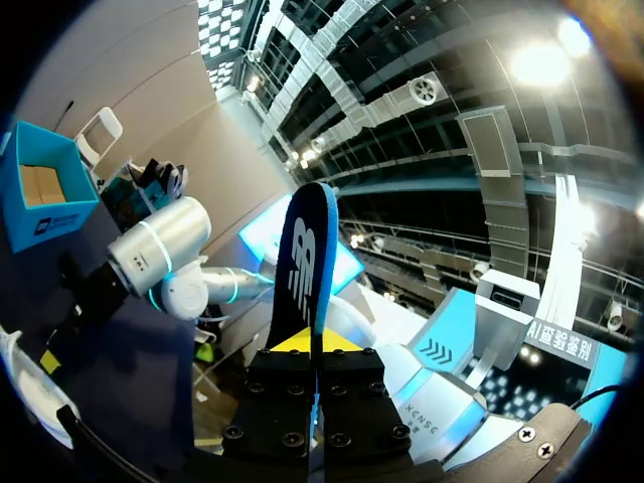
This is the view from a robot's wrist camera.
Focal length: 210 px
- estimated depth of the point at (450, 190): 392.7 cm
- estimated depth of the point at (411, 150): 421.7 cm
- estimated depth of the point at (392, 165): 497.2 cm
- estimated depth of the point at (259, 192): 215.8 cm
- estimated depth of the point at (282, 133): 622.4 cm
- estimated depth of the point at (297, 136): 621.5 cm
